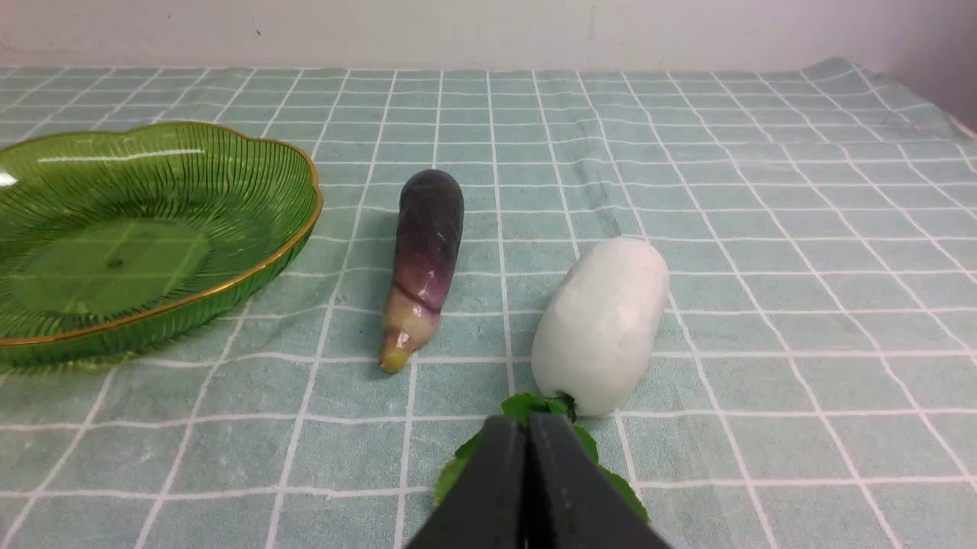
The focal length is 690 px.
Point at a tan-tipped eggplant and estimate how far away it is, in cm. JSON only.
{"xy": [424, 263], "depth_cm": 37.0}
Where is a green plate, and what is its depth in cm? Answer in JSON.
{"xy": [130, 237], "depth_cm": 44.2}
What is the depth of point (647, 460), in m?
0.300
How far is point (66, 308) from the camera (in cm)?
37.9
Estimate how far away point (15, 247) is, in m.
0.423
